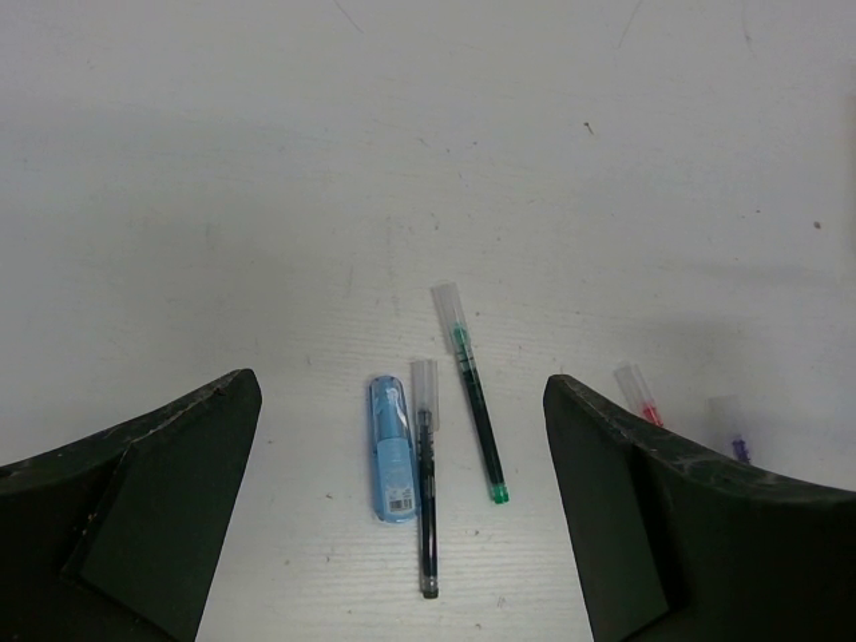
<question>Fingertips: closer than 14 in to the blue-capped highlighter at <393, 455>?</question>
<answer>yes</answer>
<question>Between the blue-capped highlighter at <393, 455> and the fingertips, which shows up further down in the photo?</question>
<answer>the blue-capped highlighter at <393, 455></answer>
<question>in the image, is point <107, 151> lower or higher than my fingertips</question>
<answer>higher</answer>
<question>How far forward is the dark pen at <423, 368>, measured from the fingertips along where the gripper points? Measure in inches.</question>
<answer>roughly 4.2 in</answer>
